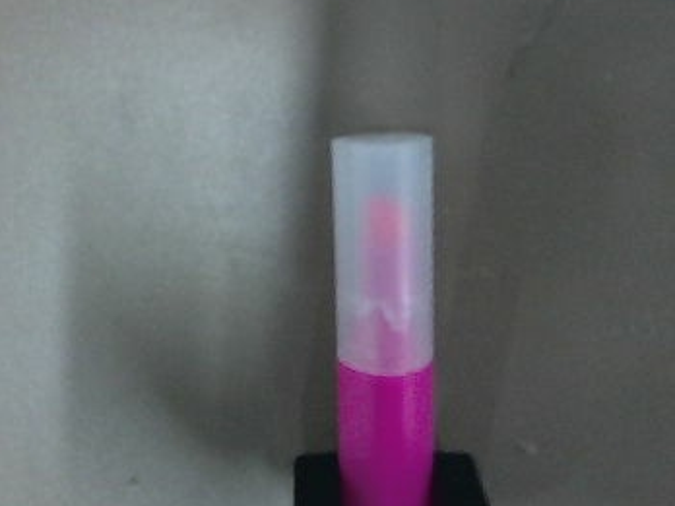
- For this image, determine the depth of the surface at (588, 322). (in centimeters) Format: JSON
- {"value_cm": 15.1}
- please estimate depth for the surface at (577, 419)
(in centimeters) Format: JSON
- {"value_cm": 15.5}
- Checking: how far is the surface at (206, 483) from the surface at (577, 419)? (in centimeters) Format: JSON
- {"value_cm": 6.5}
- please estimate depth for the surface at (305, 328)
(in centimeters) Format: JSON
- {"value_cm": 15.4}
- More than 30cm between the camera and the surface at (206, 483)? Format: JSON
- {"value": false}
